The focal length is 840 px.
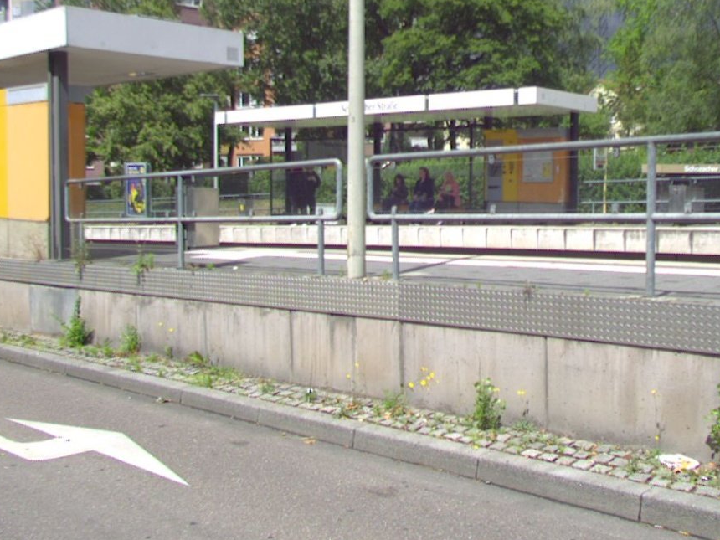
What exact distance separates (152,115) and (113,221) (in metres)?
36.5

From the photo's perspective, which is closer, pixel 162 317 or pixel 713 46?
pixel 162 317

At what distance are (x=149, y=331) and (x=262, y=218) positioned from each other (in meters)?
1.95

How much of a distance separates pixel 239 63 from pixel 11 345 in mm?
4132

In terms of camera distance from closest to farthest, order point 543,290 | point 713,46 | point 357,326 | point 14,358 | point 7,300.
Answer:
point 543,290 → point 357,326 → point 14,358 → point 7,300 → point 713,46

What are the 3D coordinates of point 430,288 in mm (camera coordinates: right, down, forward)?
(483, 118, 5624)

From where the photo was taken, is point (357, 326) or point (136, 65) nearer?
point (357, 326)

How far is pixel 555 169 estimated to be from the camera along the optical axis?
56.8ft

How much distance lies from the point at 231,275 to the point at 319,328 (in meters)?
1.19

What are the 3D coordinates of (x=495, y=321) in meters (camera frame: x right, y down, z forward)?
(0.86, 0.32, 5.29)

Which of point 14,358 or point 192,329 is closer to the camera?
point 192,329

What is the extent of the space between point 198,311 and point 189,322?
0.68 ft

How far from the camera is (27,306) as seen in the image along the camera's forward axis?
1026cm

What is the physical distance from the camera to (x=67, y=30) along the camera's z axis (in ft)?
29.4

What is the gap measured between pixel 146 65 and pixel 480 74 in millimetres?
28574

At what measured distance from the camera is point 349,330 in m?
6.28

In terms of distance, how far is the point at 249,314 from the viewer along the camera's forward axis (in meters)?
7.10

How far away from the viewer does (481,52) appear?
122 ft

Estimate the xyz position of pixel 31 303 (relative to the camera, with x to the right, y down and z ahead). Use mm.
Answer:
(-3812, 362, 10114)

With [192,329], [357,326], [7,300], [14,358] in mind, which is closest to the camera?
[357,326]

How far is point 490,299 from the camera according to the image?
208 inches

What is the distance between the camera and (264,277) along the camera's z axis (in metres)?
6.90

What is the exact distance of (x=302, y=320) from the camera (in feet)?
21.6
